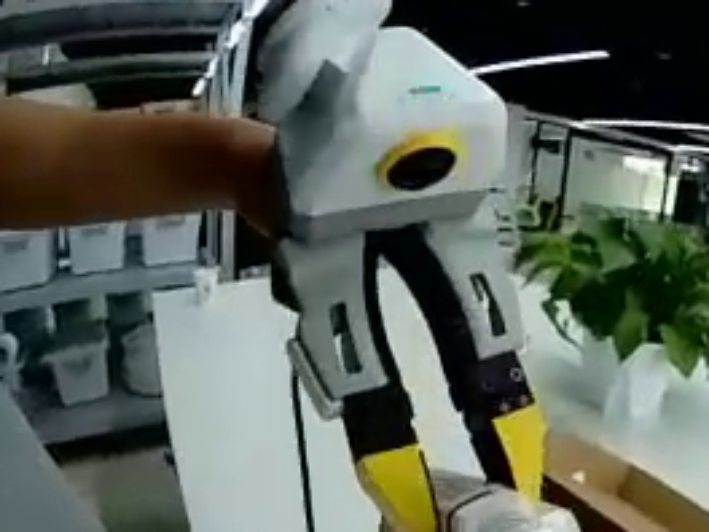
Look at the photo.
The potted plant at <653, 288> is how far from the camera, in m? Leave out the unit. 0.684
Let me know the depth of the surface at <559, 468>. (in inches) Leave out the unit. 18.9
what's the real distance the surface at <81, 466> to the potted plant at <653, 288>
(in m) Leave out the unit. 2.326
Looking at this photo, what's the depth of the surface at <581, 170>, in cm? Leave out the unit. 591.9
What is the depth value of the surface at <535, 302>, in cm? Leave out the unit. 147.6
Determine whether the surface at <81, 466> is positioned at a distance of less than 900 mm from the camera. nope
